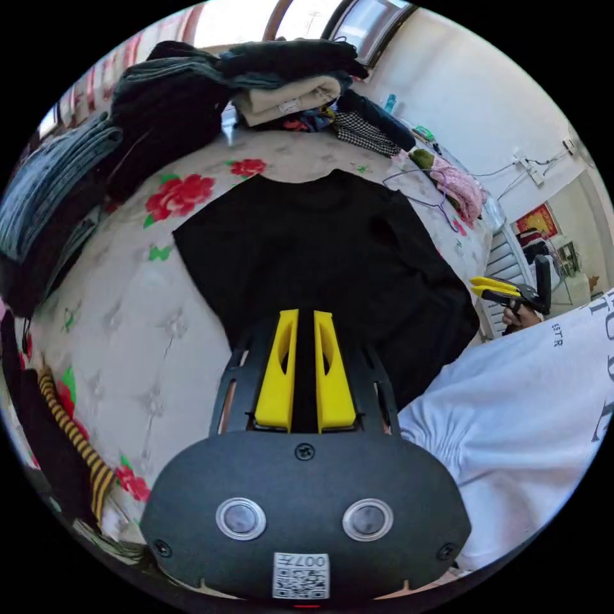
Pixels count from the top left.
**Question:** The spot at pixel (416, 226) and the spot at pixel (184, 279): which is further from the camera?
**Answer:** spot at pixel (416, 226)

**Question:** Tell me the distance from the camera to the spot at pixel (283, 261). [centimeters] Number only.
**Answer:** 30.5

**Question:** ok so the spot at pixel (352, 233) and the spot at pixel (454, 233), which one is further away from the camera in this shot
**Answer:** spot at pixel (454, 233)

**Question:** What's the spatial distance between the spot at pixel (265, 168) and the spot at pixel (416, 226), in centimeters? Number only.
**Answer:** 42.8

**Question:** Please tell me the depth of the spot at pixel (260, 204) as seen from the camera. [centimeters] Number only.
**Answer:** 33.1

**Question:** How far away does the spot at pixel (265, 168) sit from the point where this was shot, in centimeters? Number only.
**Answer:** 37.3

